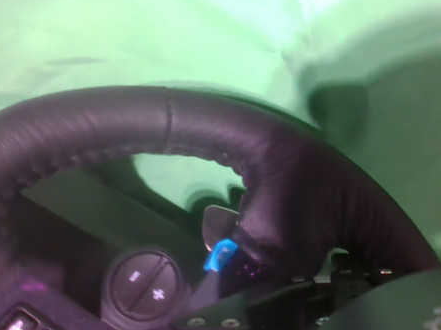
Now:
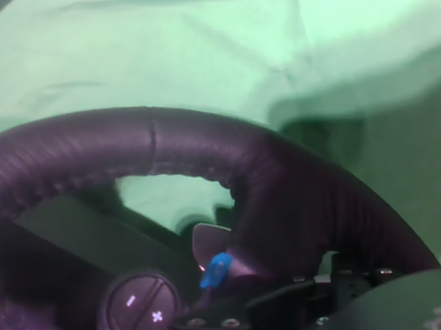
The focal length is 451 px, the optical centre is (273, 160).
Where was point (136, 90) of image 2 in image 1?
[133, 68]
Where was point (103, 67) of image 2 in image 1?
[100, 44]
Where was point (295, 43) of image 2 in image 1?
[292, 21]
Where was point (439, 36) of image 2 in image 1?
[440, 15]
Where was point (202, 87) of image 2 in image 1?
[199, 65]
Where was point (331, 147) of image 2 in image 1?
[328, 127]
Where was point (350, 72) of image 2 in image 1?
[348, 51]
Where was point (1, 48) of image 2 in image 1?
[0, 24]
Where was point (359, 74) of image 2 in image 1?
[357, 53]
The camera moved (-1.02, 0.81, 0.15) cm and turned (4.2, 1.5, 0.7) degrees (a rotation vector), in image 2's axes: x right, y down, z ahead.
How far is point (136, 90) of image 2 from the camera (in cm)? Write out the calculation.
In image 1: (133, 68)
Lens distortion: small
Corrected for the turn = (133, 68) rotated by (-4.2, -1.5, -0.7) degrees = (121, 103)
Shift in x = 121 - 136 = -15 px
Pixels from centre = 121 - 273 = -152 px
Depth = (focal length * move right - pixels from centre * move ahead) / shift = (451 * (-1.02) - (-152) * 0.15) / (-15) = (-460.02 - (-22.8)) / (-15) = -437.22 / (-15) = 29.1 cm
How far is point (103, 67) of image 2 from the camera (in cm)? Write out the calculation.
In image 1: (100, 44)
Lens distortion: small
Corrected for the turn = (100, 44) rotated by (-4.2, -1.5, -0.7) degrees = (88, 80)
Shift in x = 88 - 103 = -15 px
Pixels from centre = 88 - 273 = -185 px
Depth = (focal length * move right - pixels from centre * move ahead) / shift = (451 * (-1.02) - (-185) * 0.15) / (-15) = (-460.02 - (-27.75)) / (-15) = -432.27 / (-15) = 28.8 cm
